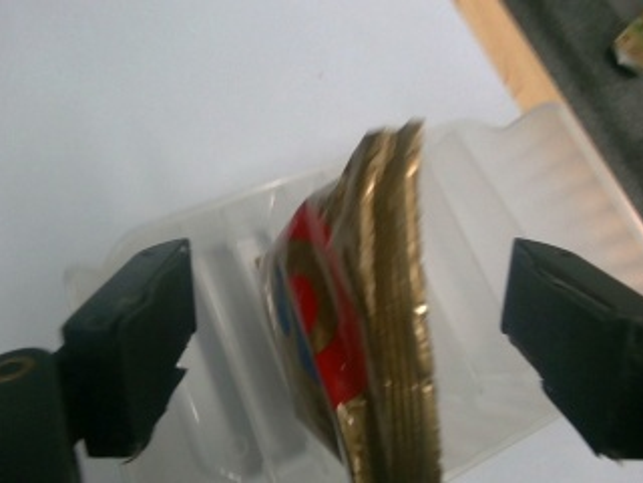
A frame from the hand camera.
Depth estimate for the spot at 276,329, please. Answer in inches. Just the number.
5.6
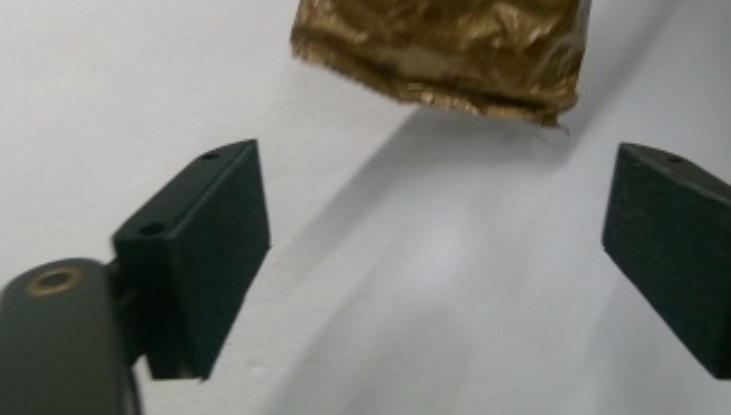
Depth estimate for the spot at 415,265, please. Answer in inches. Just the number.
5.7
